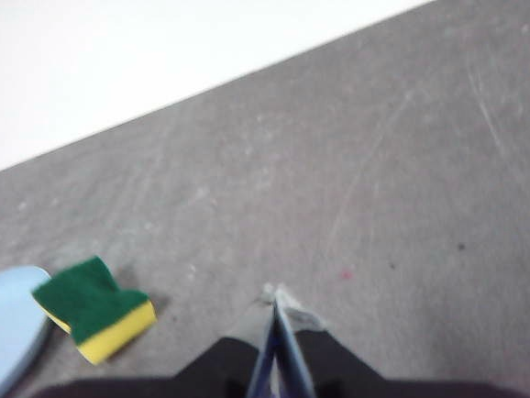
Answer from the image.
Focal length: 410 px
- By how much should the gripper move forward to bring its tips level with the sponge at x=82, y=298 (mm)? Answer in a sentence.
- Along where the gripper points, the separation between its tips and the sponge at x=82, y=298 is 217 mm.
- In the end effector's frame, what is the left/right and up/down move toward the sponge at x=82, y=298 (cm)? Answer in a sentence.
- The alignment correction needed for the sponge at x=82, y=298 in the gripper's own frame is 17.4 cm left and 12.9 cm down.
